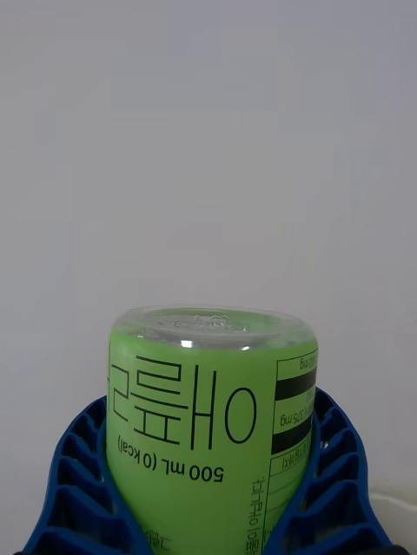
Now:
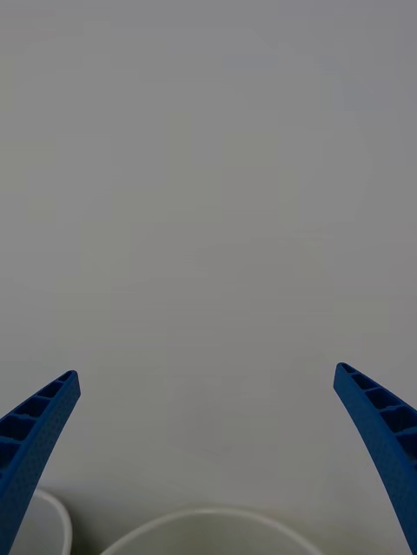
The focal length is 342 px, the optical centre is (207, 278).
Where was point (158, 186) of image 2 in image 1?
[217, 218]
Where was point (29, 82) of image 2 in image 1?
[74, 144]
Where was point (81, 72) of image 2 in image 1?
[119, 124]
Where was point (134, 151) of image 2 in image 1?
[186, 189]
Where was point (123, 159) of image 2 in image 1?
[178, 199]
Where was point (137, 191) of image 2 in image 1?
[198, 225]
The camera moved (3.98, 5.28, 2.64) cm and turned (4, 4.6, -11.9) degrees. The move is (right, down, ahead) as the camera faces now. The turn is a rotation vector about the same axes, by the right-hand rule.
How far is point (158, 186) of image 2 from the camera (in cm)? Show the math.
In image 1: (217, 218)
Lens distortion: small
Without the rotation = (217, 218) rotated by (-4, -4.6, 11.9) degrees = (199, 243)
Disparity in y = 243 - 186 = 57 px
Pixels from centre = 243 - 278 = -35 px
Depth = (focal length × move down - pixels from centre × move ahead) / disparity = (342 × 5.28 - (-35) × 2.64) / 57 = (1805.76 - (-92.4)) / 57 = 1898.16 / 57 = 33.3 cm
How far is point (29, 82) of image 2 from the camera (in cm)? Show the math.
In image 1: (74, 144)
Lens distortion: small
Without the rotation = (74, 144) rotated by (-4, -4.6, 11.9) degrees = (74, 140)
Disparity in y = 140 - 82 = 58 px
Pixels from centre = 140 - 278 = -138 px
Depth = (focal length × move down - pixels from centre × move ahead) / disparity = (342 × 5.28 - (-138) × 2.64) / 58 = (1805.76 - (-364.32)) / 58 = 2170.08 / 58 = 37.4 cm
